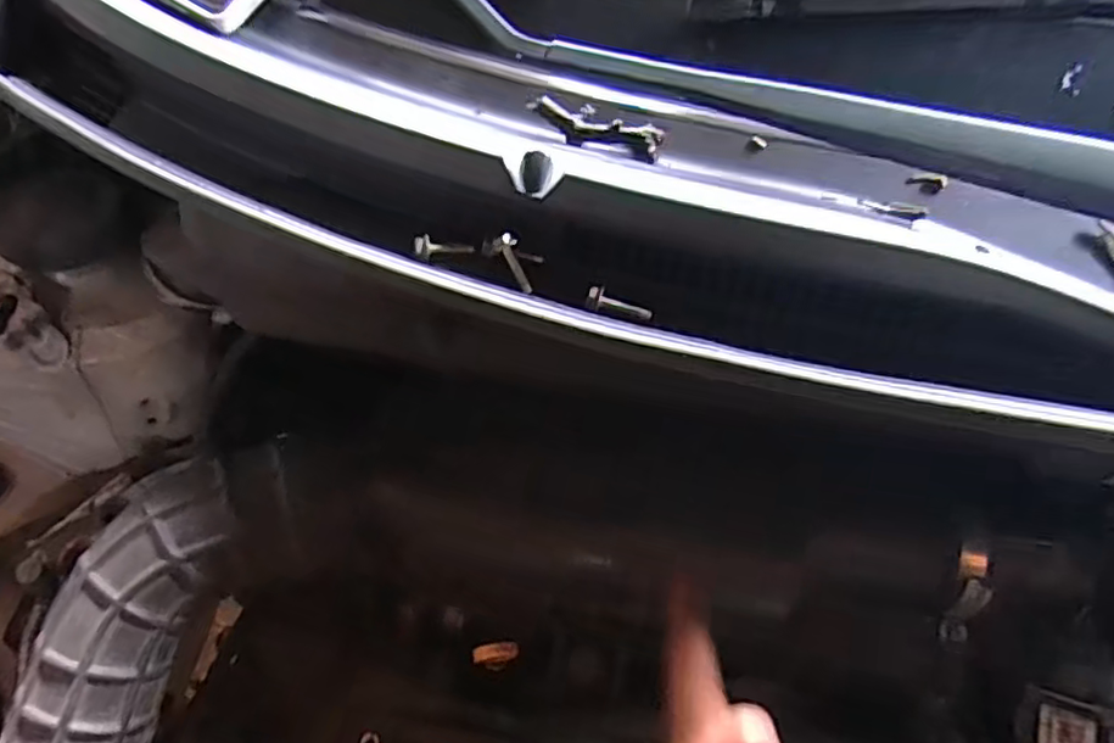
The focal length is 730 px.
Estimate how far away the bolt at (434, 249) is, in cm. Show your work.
Endpoints: (413, 239), (474, 253)
True span ≈ 3.0 cm
Span in pixels = √((474 - 413)² + (253 - 239)²) = 63 px
Distance from the camera = focal length × true span / span in pixels = 730 × 3.0 / 63 = 34.8 cm
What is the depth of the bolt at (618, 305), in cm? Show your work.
Endpoints: (588, 290), (650, 321)
True span ≈ 3.1 cm
Span in pixels = √((650 - 588)² + (321 - 290)²) = 69 px
Distance from the camera = focal length × true span / span in pixels = 730 × 3.1 / 69 = 32.8 cm
